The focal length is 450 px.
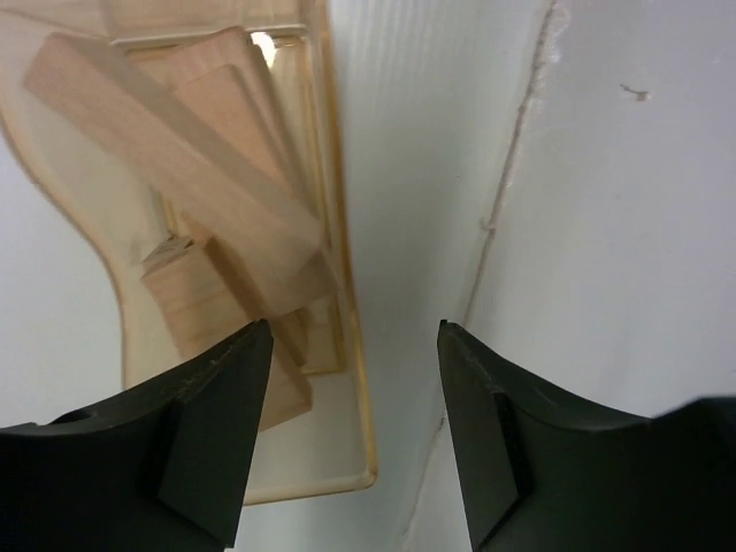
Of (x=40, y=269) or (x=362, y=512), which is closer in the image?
(x=40, y=269)

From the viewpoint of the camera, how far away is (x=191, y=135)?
111 millimetres

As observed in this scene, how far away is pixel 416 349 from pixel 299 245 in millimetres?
109

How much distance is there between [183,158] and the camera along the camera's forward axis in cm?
10.6

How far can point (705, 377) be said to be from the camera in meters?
0.228

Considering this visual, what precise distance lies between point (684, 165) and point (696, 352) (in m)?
0.097

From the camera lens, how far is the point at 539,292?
0.659ft

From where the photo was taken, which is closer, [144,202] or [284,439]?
[144,202]

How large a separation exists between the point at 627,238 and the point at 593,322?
4.1 cm

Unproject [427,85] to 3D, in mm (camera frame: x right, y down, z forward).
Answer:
(20, -71, 168)

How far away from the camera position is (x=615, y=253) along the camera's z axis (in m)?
0.197

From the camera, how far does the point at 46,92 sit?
0.100 m

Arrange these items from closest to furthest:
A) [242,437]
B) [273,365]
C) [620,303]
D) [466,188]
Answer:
[242,437], [273,365], [466,188], [620,303]

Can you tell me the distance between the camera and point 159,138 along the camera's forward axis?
0.341 feet

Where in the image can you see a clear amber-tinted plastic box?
(335, 173)

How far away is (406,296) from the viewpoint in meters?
0.199

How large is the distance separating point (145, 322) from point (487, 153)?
0.526 ft

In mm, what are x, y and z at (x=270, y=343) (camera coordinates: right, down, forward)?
(-34, 22, 149)
